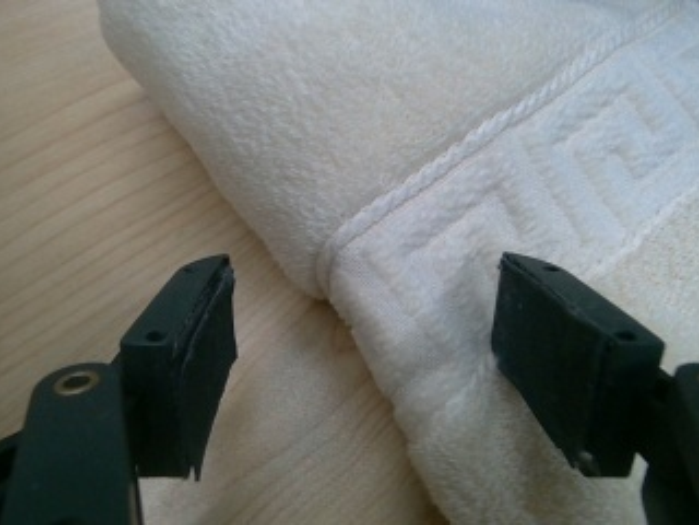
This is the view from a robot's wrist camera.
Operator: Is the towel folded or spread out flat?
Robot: Folded
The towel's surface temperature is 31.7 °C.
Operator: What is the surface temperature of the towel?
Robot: The towel's surface temperature is 31.7 °C.
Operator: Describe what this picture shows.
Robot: A cream-white towel with a raised geometric border lies folded on a light wood-grain surface, with the two black jaws of an open gripper in front of it.
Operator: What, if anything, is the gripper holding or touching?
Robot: The gripper's jaws are open and not gripping anything, though the right one is over the towel and may be touching it.
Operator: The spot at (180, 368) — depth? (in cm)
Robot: 6.8 centimeters.
